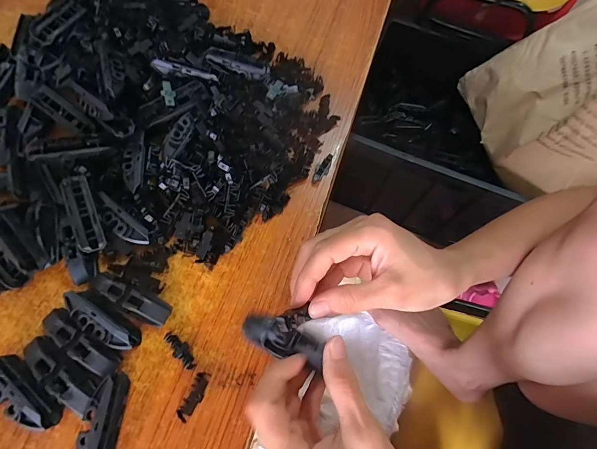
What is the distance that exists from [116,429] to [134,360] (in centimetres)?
4.8

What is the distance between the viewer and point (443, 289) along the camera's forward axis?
225 mm

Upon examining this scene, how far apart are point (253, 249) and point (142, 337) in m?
0.118

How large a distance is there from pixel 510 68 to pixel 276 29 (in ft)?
2.050

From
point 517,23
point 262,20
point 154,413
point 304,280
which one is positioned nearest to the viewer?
point 304,280

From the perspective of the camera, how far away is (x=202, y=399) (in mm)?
265

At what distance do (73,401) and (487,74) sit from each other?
3.219 ft

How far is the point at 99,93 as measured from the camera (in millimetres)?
324

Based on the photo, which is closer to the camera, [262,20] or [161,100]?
[161,100]

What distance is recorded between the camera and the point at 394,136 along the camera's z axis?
822mm

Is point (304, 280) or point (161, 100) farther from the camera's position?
point (161, 100)

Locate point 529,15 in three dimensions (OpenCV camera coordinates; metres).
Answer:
(0.545, -0.493, 0.798)

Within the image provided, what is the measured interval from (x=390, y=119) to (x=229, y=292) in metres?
0.700

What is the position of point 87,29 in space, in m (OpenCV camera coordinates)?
(-0.219, -0.202, 0.352)

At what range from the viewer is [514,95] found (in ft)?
2.470

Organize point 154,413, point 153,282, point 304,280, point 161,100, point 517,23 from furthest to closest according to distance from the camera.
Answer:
1. point 517,23
2. point 161,100
3. point 153,282
4. point 154,413
5. point 304,280

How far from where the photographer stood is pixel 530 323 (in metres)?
0.258

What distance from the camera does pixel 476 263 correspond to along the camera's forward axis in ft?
0.828

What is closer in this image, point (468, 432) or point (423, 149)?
point (468, 432)

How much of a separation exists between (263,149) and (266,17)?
219mm

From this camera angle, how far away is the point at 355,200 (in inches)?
37.88

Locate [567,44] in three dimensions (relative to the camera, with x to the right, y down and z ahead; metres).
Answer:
(0.550, -0.368, 0.692)

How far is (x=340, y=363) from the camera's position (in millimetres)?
206
